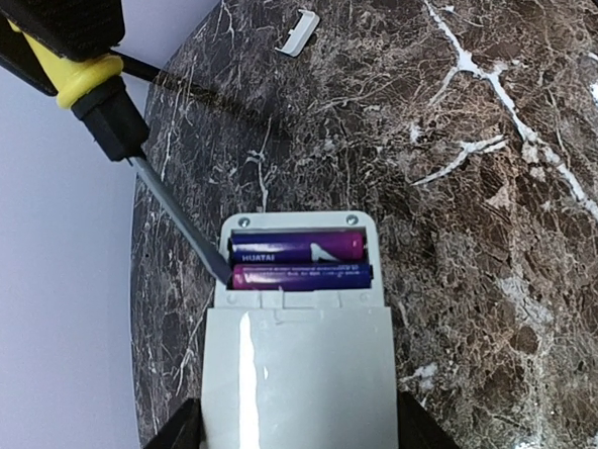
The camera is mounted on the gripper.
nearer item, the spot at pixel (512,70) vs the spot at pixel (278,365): spot at pixel (278,365)
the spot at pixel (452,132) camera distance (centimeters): 21
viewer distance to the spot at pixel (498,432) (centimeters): 16
